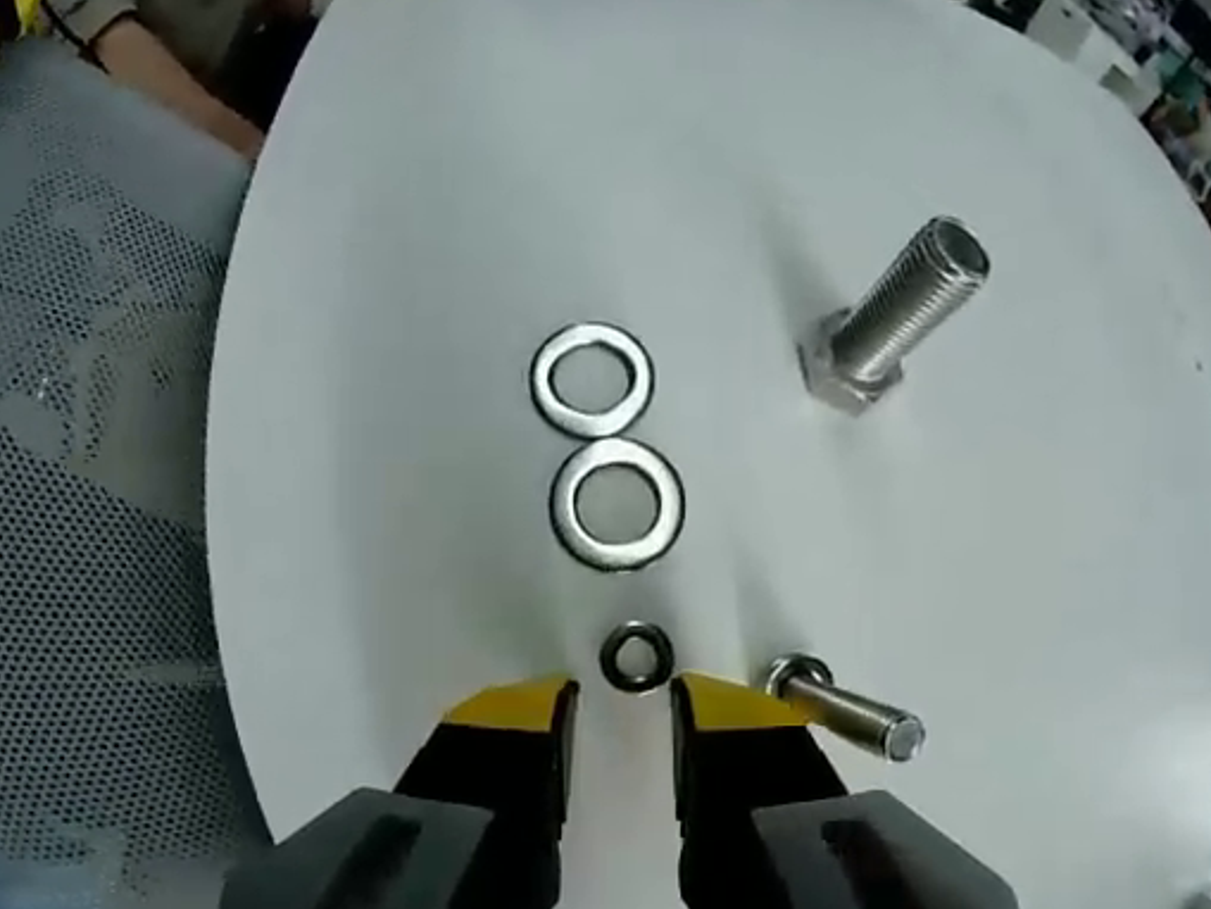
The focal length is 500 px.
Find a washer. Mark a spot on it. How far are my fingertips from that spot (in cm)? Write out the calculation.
Where the fingertips would meet: pixel (645, 661), depth ≈ 12.8 cm
Washer: pixel (591, 424), depth ≈ 13.8 cm
Forward = object depth - fingertip depth = 13.8 - 12.8 = 1.0 cm
Right of the fingertips ≈ -1.5 cm
Down from the fingertips ≈ -6.4 cm
Straight-line distance = √(forward² + right² + down²) = √(1.0² + (-1.5)² + (-6.4)²) = 6.6 cm
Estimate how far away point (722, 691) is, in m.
0.095
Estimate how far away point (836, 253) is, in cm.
15.9
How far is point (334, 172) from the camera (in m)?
0.168
